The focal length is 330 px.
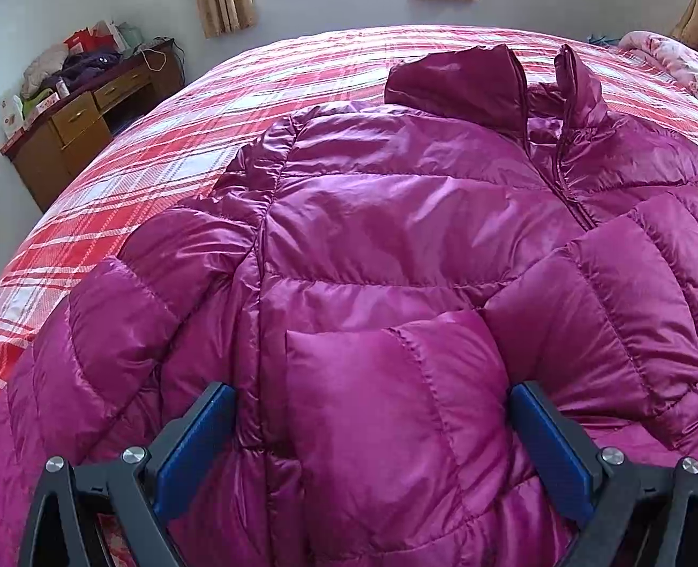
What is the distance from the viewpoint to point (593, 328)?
0.087 meters

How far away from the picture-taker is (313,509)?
7.2 centimetres

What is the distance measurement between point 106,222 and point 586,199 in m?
0.379

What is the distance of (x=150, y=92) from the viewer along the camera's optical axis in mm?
1482

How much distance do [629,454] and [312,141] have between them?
205 millimetres

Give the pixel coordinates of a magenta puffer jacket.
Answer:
(395,219)

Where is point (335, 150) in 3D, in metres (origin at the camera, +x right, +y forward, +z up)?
(-0.008, 0.172, 0.073)

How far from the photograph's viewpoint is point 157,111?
0.537m

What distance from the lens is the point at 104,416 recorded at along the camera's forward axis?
3.65 inches

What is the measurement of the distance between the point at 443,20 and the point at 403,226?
76.88 inches

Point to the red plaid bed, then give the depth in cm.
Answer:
(152, 161), 31.6 cm

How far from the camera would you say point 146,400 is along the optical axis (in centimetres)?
10.3

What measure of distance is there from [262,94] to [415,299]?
16.82 inches

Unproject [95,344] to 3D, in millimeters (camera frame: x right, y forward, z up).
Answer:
(-107, 107, -25)

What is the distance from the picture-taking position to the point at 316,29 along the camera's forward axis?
4.911 feet

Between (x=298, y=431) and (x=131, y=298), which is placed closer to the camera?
(x=298, y=431)

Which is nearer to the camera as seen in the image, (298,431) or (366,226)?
(298,431)

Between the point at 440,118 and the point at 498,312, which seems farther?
the point at 440,118

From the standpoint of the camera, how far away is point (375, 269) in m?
0.122

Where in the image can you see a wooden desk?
(79, 129)
